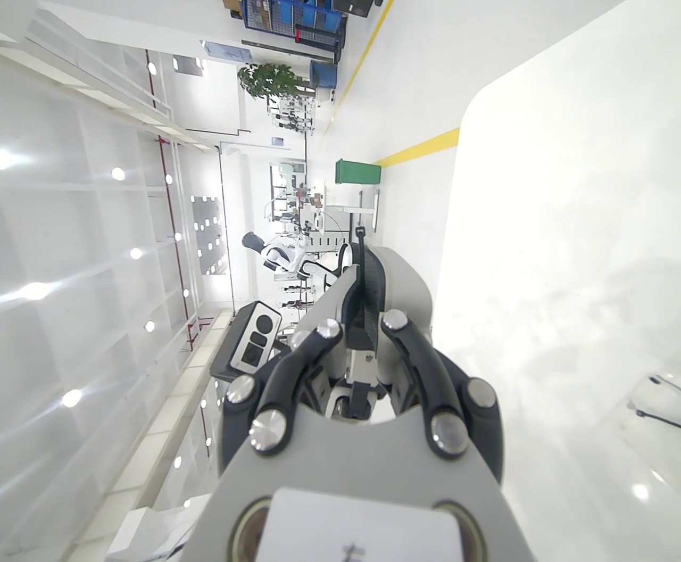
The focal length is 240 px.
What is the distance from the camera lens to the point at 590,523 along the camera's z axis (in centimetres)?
22.8

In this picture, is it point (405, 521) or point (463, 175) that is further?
point (463, 175)

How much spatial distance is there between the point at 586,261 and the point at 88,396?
6231mm

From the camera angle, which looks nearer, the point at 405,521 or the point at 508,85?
the point at 405,521

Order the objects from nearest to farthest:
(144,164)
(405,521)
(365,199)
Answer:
(405,521)
(365,199)
(144,164)

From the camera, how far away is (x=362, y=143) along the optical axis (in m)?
3.142

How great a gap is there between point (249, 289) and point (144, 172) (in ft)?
12.265

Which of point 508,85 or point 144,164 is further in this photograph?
point 144,164

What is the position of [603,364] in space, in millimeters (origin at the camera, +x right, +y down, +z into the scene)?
(225, 95, 221)

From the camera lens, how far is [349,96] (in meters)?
3.680

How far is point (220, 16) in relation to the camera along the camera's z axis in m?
3.519

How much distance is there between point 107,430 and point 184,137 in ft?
20.471

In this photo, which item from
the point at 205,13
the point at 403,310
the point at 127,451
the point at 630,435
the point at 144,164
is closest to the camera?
the point at 403,310

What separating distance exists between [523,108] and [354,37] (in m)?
4.371

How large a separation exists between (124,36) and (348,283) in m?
5.919

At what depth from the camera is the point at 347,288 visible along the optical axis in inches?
4.31

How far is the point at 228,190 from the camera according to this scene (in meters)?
6.540

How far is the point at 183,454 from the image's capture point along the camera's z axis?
5161 millimetres

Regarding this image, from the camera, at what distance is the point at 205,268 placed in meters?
6.894

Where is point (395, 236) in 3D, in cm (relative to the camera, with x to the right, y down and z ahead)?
(32.5, -24.9, 224.2)

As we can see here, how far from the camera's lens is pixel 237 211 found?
21.995ft

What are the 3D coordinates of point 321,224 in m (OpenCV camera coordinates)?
(-0.445, -0.431, 2.690)

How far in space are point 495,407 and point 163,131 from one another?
788.6cm
